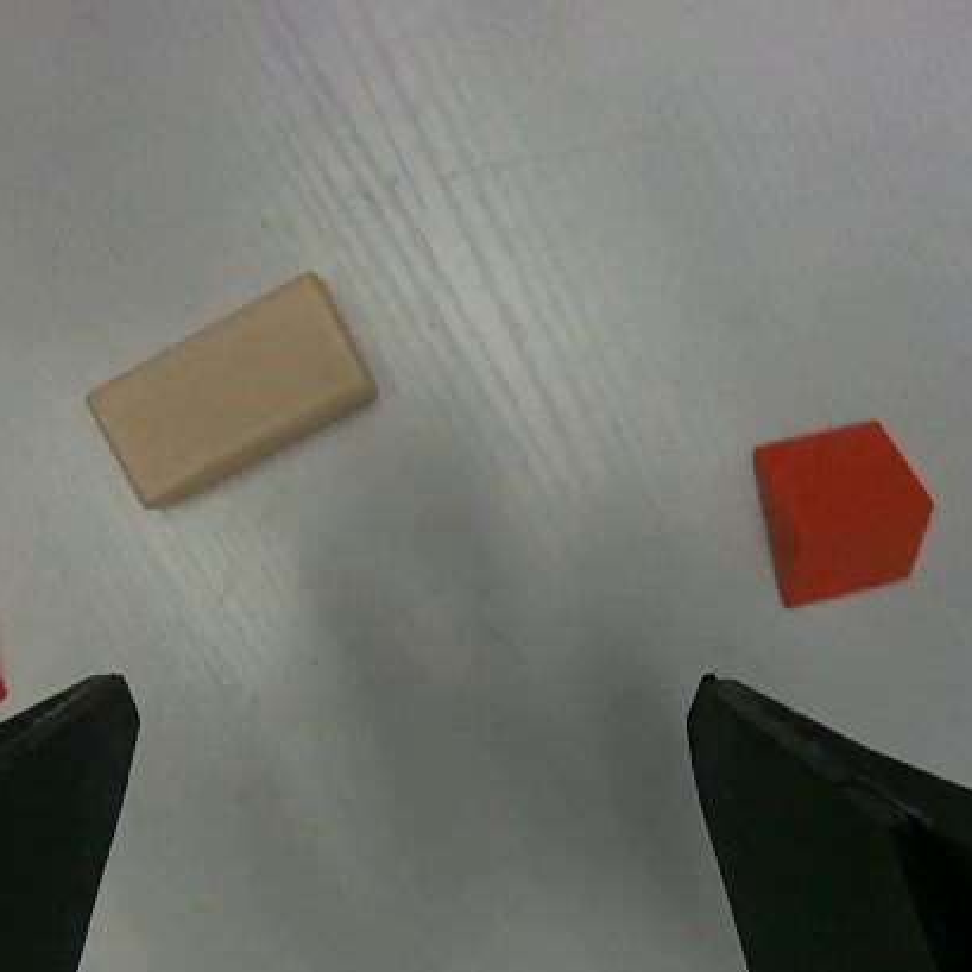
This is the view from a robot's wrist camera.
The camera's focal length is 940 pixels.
- Does the end effector need a leftward or rightward shift to align with the pale tan oblong block?
= left
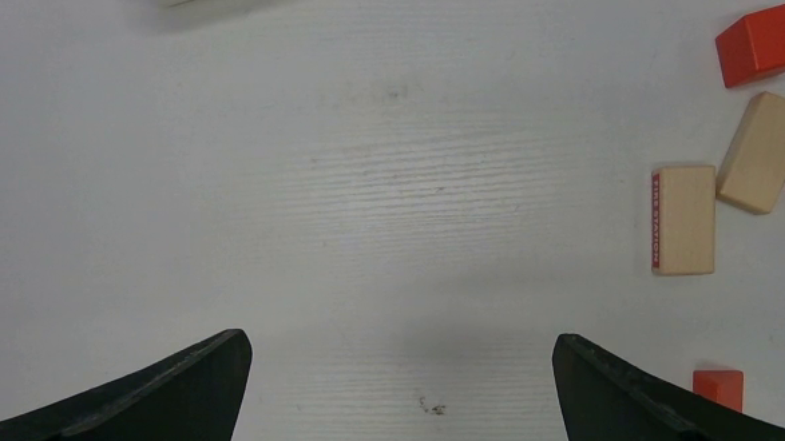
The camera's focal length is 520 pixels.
- Does the end effector need a leftward or rightward shift to align with the small red cube at (768, 40)?
= right
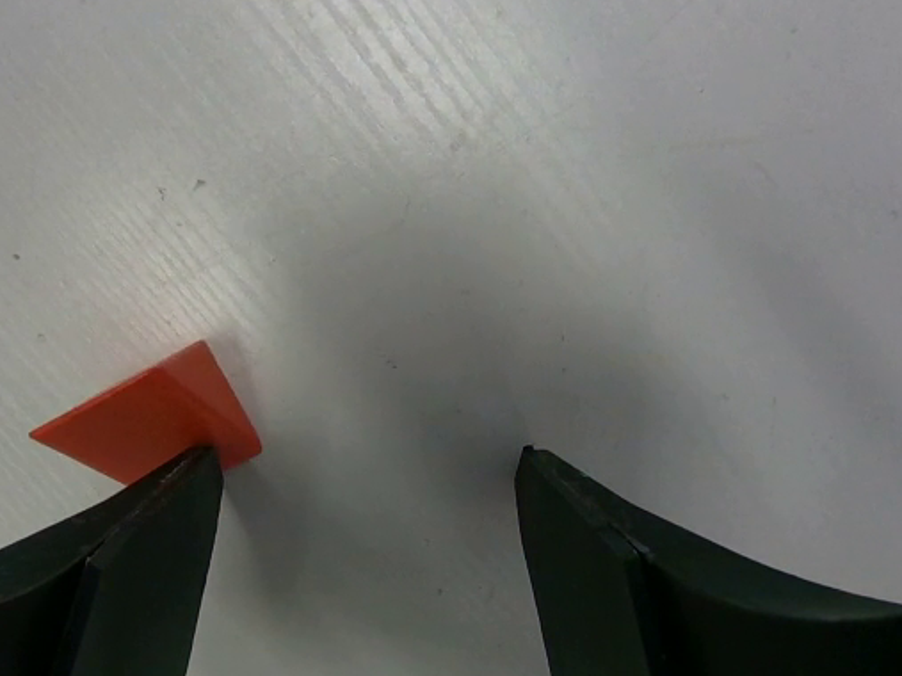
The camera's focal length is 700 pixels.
- Does the end effector need a leftward or rightward shift to align with the small red block?
= left
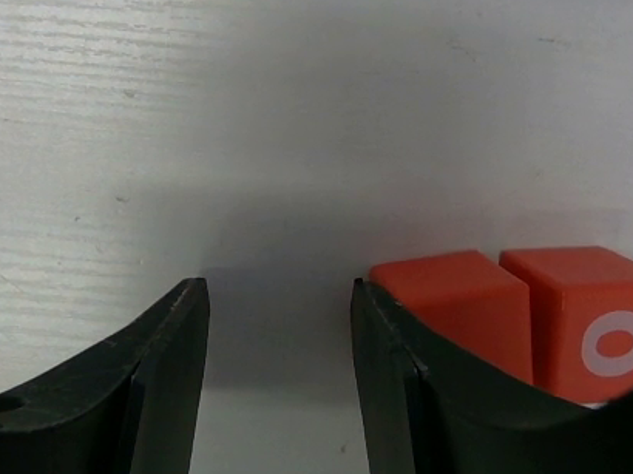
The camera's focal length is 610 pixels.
- Does the end effector need a leftward or rightward shift to align with the lettered red cube at (607, 311)?
= right
